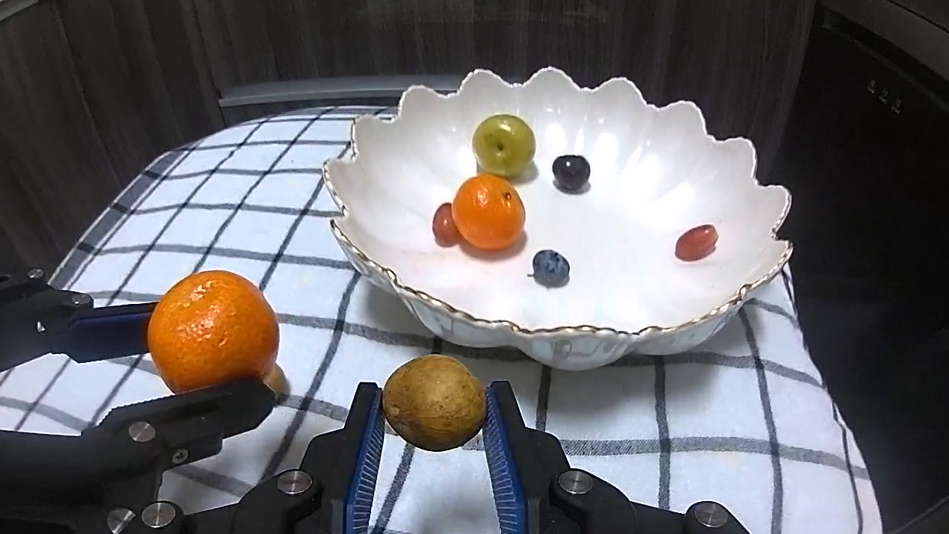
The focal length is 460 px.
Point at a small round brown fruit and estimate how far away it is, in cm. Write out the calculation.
Position in the image: (432, 399)
Edges: (398, 368), (469, 439)
Size in the image = √((469 − 398)² + (439 − 368)²) = 100 px
Real size ≈ 2.5 cm
Depth = focal length × real size / size in the image = 460 × 2.5 / 100 = 11.5 cm
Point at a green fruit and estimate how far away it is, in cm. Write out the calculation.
Position in the image: (502, 143)
Edges: (474, 135), (534, 154)
Size in the image = √((534 − 474)² + (154 − 135)²) = 63 px
Real size ≈ 4.7 cm
Depth = focal length × real size / size in the image = 460 × 4.7 / 63 = 34.3 cm
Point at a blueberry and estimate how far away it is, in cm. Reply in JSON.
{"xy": [552, 271], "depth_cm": 25.7}
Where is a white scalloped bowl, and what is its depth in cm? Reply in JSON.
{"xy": [660, 180], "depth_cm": 31.6}
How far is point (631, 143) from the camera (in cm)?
33.6
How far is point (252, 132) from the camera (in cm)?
45.7
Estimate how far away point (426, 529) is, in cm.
17.4
